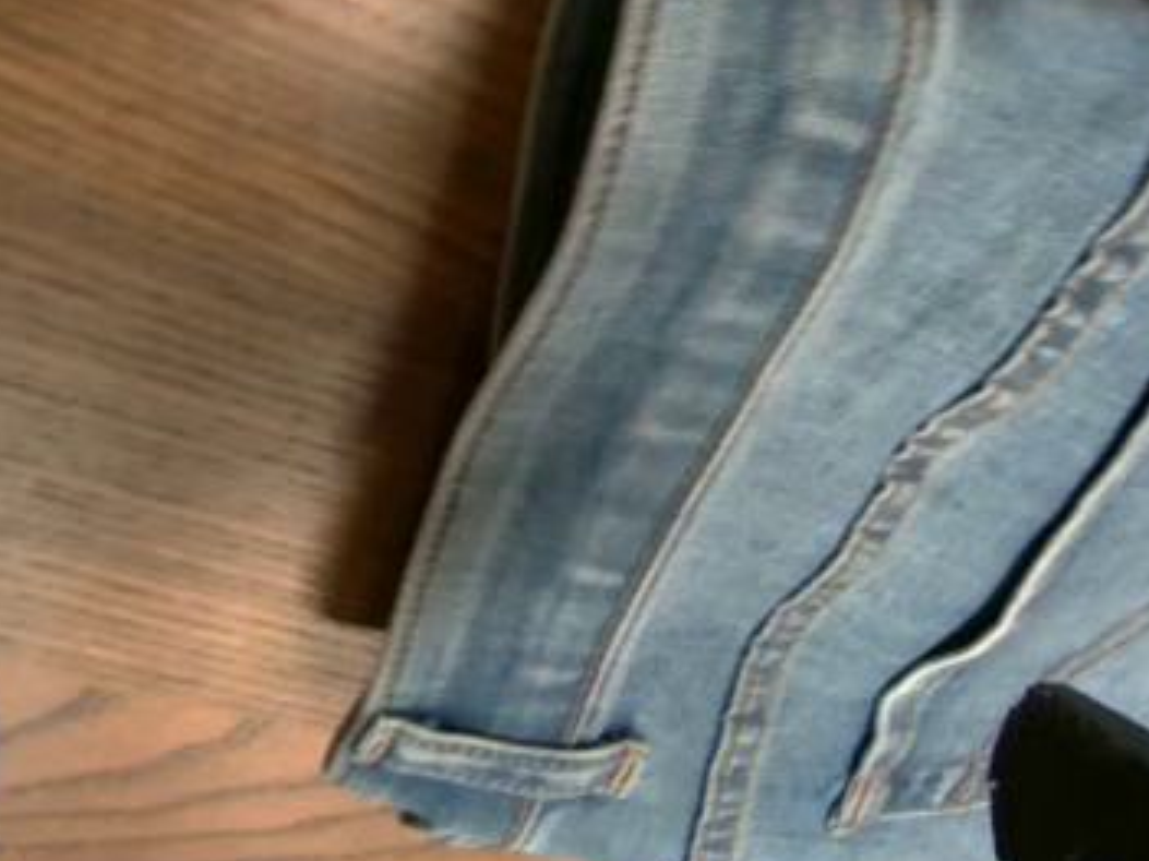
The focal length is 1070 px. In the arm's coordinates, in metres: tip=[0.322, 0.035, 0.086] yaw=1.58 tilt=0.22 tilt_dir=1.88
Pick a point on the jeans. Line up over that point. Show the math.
Jeans: pixel (1009, 387)
Where the gripper would land: (378, 331)
Offset right in the picture ≈ 0.091 m
Offset up in the picture ≈ 0.001 m
Picture right, in the arm's axes = (cos(yaw), sin(yaw)) = (cos(1.58), sin(1.58)) = (-0.009, 1.000)
Picture up, in the arm's axes = (-sin(yaw), cos(yaw)) = (-1.000, -0.009)
Move = offset right × picture right + offset up × picture up = 0.091 × (-0.009, 1.000) + 0.001 × (-1.000, -0.009) = (-0.002, 0.091) m
Goal = tip + move = (0.322, 0.035) + (-0.002, 0.091) = (0.320, 0.126) m
Distance to move = √((-0.002)² + 0.091²) = 0.091 m
Already lined up (within 0.02 m)? 0.091 ≥ 0.02, so no
